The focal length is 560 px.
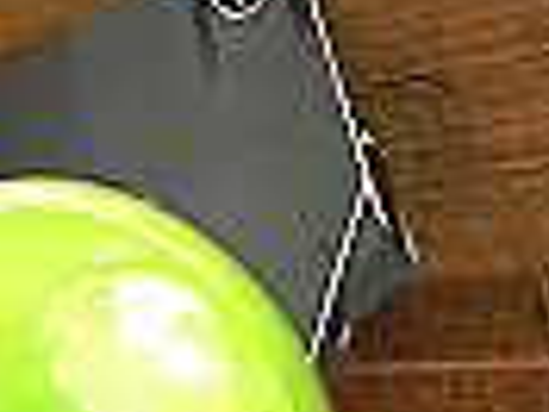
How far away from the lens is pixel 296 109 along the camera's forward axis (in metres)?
0.46

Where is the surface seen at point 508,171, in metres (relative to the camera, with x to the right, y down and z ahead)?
(0.267, -0.040, 0.682)

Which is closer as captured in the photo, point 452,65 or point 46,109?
point 46,109

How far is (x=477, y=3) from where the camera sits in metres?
0.69

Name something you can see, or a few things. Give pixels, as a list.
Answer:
- lime-green bowl [84, 352]

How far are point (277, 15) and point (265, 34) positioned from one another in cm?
1.8

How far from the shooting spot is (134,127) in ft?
1.63

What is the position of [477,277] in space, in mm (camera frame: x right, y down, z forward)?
(237, 85, 693)

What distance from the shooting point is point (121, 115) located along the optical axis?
1.639 feet

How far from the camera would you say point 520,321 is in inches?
27.08

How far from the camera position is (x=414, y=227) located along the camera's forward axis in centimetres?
69.9

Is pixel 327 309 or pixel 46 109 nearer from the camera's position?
pixel 327 309

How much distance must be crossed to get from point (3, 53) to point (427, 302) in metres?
0.71

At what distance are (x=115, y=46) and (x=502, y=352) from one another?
55.0cm

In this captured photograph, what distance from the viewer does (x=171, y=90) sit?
0.49 metres

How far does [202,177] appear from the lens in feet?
1.56

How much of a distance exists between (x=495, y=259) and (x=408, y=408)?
208 mm

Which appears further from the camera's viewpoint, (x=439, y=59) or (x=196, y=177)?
(x=439, y=59)
